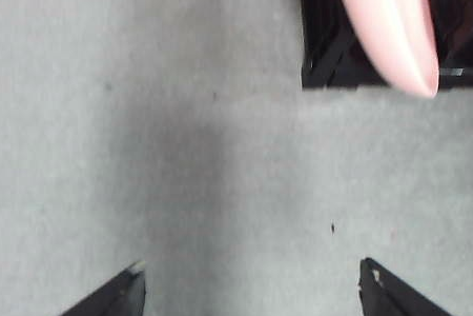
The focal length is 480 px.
Measured against the claw, the pink plate seen at x=384, y=1 lies right.
The pink plate seen at x=384, y=1 lies ahead of the gripper tips, along the gripper axis, by 0.141 m.
For the fingers to point right at the pink plate seen at x=384, y=1, the wrist-cam view says move up.
